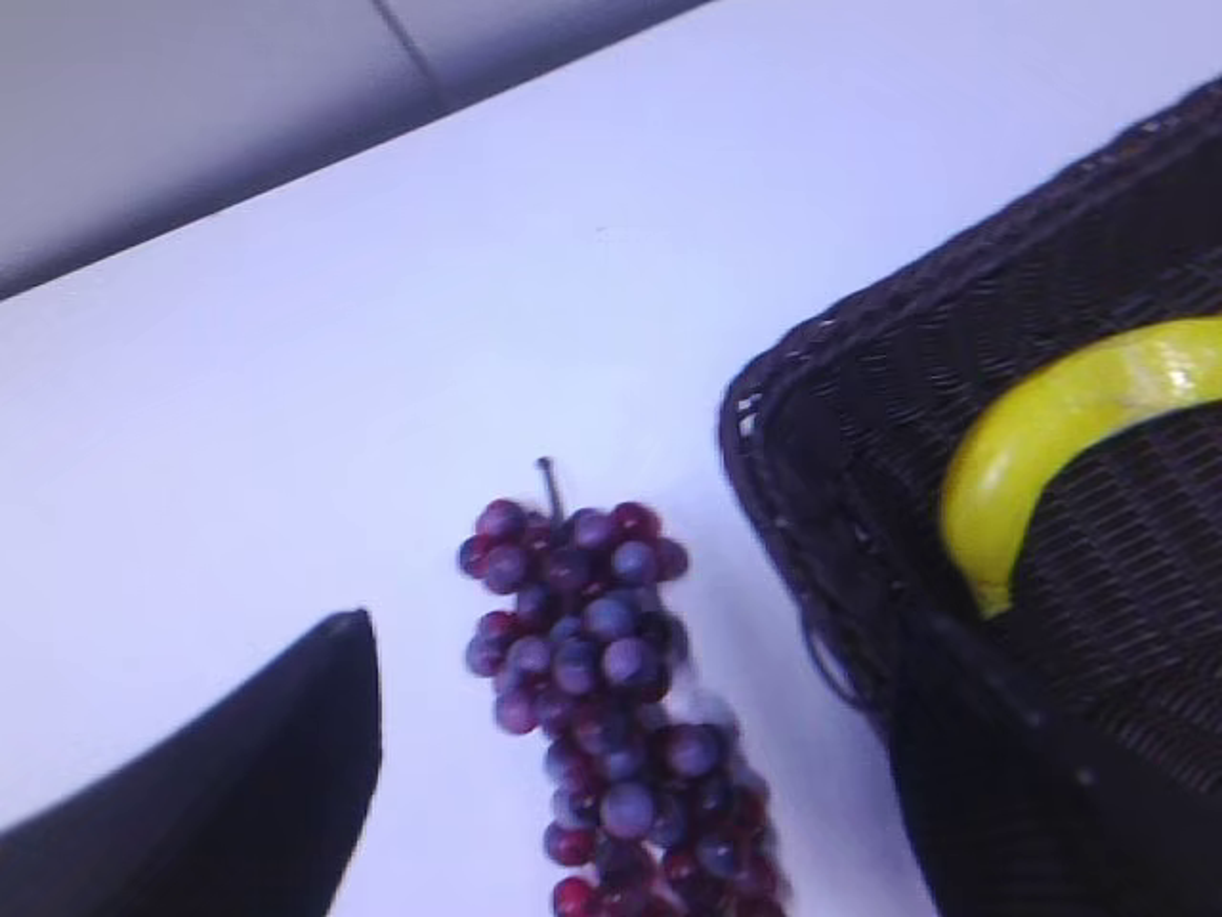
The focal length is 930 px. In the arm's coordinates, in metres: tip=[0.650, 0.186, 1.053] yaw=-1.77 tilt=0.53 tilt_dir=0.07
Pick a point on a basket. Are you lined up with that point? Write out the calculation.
Basket: at (1051, 730)
Where the gripper would land: (727, 605)
Gap right in the picture ~ 0.043 m
Gap up in the picture ~ 0.000 m
Picture right, in the arm's axes = (cos(yaw), sin(yaw)) = (cos(-1.77), sin(-1.77)) = (-0.198, -0.980)
Picture up, in the arm's axes = (-sin(yaw), cos(yaw)) = (0.980, -0.198)
Move = gap right * picture right + gap up * picture up = 0.043 * (-0.198, -0.980) + 0.000 * (0.980, -0.198) = (-0.009, -0.042) m
Goal = tip + move = (0.650, 0.186) + (-0.009, -0.042) = (0.641, 0.144) m
Length of the move = sqrt((-0.009)**2 + (-0.042)**2) = 0.043 m
Lined up (within 0.02 m)? 0.043 >= 0.02, so no
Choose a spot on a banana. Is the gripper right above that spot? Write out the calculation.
Banana: at (1152, 371)
Where the gripper would land: (727, 605)
Gap right in the picture ~ 0.159 m
Gap up in the picture ~ 0.090 m
Picture right, in the arm's axes = (cos(yaw), sin(yaw)) = (cos(-1.77), sin(-1.77)) = (-0.198, -0.980)
Picture up, in the arm's axes = (-sin(yaw), cos(yaw)) = (0.980, -0.198)
Move = gap right * picture right + gap up * picture up = 0.159 * (-0.198, -0.980) + 0.090 * (0.980, -0.198) = (0.057, -0.174) m
Goal = tip + move = (0.650, 0.186) + (0.057, -0.174) = (0.707, 0.012) m
Length of the move = sqrt(0.057**2 + (-0.174)**2) = 0.183 m
Lined up (within 0.02 m)? 0.183 >= 0.02, so no
